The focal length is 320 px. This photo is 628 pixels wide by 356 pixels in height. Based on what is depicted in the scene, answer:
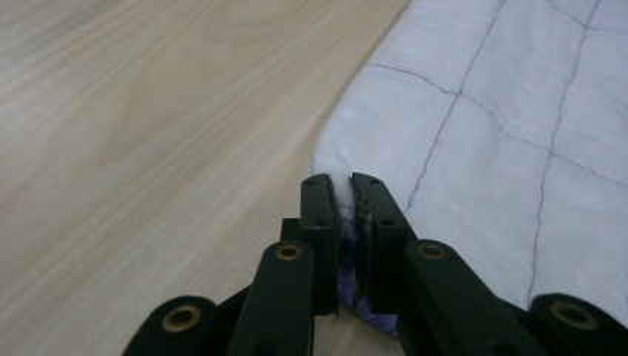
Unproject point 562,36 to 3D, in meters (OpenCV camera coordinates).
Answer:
(0.136, -0.078, 0.174)

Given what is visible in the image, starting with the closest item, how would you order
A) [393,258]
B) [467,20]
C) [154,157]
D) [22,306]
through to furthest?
[393,258] < [22,306] < [154,157] < [467,20]

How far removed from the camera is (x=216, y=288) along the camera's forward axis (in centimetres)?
10.3

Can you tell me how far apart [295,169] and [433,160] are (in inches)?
2.01

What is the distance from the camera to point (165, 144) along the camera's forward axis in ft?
0.411

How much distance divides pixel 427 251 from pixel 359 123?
0.063m

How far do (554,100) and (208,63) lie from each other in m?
0.164

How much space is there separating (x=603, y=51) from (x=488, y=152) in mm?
114

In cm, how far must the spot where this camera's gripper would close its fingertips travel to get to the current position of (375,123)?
3.3

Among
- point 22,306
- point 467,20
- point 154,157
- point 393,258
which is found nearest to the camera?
point 393,258

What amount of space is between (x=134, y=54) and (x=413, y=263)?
14.8 cm

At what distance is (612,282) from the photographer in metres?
0.096

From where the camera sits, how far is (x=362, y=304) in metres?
0.089

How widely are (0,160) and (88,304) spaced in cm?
6.6

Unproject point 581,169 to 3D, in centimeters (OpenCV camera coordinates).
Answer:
(10.6, -0.3, 12.6)

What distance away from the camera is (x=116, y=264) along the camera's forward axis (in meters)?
0.104

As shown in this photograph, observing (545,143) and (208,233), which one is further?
(545,143)

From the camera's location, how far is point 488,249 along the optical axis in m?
0.098

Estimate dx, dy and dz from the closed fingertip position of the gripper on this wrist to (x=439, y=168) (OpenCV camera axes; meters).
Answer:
(0.035, -0.011, 0.001)

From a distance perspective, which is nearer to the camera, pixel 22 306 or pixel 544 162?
pixel 22 306

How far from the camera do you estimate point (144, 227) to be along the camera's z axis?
0.110 meters

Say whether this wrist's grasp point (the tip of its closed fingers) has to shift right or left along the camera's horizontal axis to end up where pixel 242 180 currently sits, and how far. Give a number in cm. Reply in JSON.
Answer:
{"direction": "left", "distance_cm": 3.7}

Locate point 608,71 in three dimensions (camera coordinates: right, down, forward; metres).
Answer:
(0.151, -0.055, 0.165)

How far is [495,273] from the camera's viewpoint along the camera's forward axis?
0.095 meters

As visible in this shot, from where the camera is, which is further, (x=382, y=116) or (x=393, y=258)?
(x=382, y=116)

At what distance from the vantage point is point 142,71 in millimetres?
140

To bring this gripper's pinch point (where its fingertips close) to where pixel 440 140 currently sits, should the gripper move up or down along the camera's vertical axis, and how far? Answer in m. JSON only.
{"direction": "up", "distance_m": 0.022}
